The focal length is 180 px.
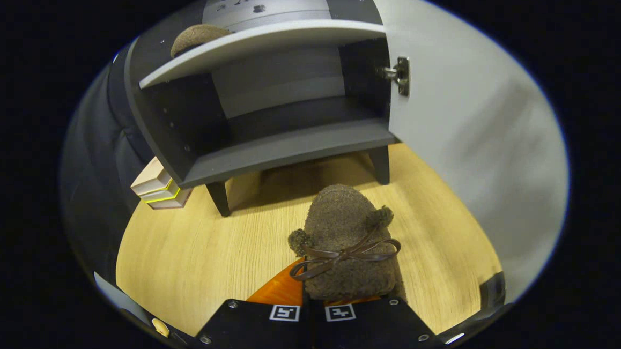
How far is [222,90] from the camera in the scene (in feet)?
1.117

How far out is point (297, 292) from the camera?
0.261ft

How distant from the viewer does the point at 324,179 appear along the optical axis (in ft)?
0.992

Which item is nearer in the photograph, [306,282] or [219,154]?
[306,282]

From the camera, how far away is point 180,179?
19.8 cm

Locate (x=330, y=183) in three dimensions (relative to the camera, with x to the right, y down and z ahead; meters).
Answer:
(0.033, 0.017, 0.292)

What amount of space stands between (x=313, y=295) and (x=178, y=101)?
0.332 metres

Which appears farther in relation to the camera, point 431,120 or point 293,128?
point 293,128

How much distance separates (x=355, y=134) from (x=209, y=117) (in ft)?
0.967

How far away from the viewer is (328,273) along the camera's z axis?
0.087m

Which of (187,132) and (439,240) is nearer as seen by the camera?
(439,240)

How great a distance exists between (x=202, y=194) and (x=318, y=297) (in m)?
0.360

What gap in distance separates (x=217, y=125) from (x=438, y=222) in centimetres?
46.5

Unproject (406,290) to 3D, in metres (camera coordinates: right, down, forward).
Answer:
(0.112, 0.150, 0.135)

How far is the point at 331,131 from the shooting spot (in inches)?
9.38

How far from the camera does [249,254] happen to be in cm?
21.1

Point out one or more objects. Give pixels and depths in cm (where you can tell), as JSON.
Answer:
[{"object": "grey shoe cabinet", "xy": [285, 148], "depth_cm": 21.9}, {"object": "brown fuzzy shoe", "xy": [346, 240]}, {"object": "wooden floor", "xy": [193, 260], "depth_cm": 21.0}]

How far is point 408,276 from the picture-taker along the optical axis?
0.149 meters
